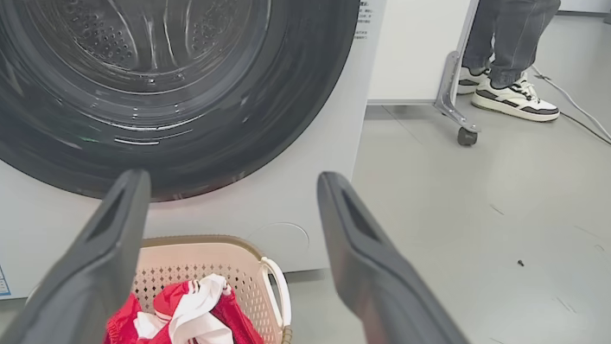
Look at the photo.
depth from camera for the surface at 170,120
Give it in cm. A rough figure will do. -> 52 cm from the camera.
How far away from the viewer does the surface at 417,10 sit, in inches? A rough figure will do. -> It's about 46 in away.
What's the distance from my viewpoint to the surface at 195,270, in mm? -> 611 mm from the camera.
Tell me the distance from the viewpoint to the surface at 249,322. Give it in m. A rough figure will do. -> The camera is 0.56 m from the surface at 249,322.
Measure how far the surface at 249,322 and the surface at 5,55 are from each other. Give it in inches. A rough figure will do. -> Roughly 17 in in a straight line.
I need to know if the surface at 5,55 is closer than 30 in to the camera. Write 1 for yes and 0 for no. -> 1
